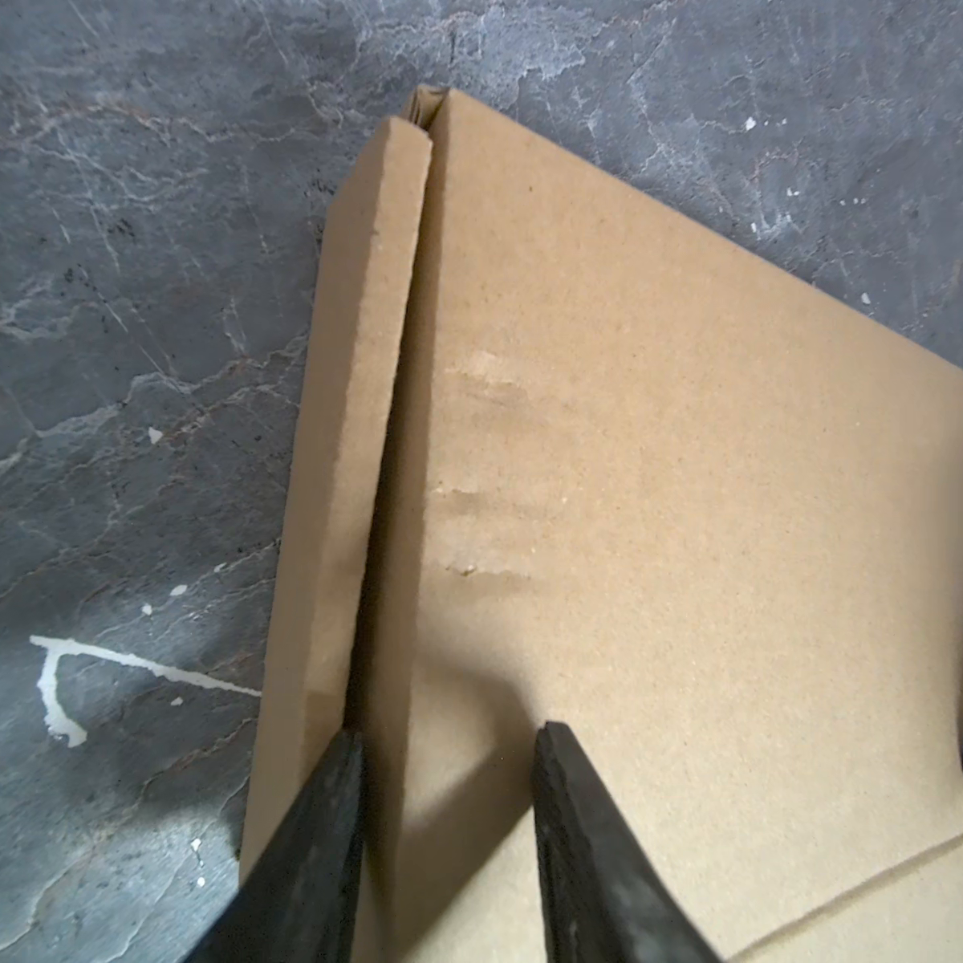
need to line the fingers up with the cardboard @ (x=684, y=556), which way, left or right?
right
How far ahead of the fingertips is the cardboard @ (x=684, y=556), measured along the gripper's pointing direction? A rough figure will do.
approx. 3 centimeters
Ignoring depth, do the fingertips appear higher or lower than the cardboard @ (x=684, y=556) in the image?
lower
